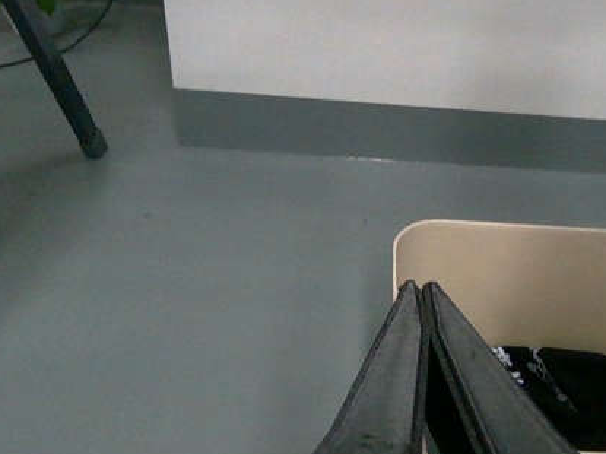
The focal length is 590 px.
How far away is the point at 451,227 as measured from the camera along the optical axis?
23.30 inches

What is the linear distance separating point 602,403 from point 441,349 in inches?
25.26

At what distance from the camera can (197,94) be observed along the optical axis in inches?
43.03

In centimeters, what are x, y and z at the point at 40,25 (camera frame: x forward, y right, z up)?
(88.1, -38.8, 30.0)

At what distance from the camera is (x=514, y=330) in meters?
0.67

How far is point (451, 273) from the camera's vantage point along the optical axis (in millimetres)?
629

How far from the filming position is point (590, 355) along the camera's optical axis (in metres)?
0.66

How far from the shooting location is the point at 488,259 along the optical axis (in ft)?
2.01

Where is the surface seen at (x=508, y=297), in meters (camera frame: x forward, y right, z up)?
(0.643, 0.232, -0.079)

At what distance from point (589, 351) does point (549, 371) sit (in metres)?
0.07

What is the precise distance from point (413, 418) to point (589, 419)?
639 millimetres

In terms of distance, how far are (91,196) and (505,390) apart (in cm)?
103.6

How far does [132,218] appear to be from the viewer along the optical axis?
3.213ft

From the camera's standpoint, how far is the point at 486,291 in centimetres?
64.0

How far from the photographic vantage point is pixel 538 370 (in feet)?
2.14

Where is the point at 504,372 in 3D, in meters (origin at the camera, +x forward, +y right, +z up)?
(0.075, 0.026, -0.019)
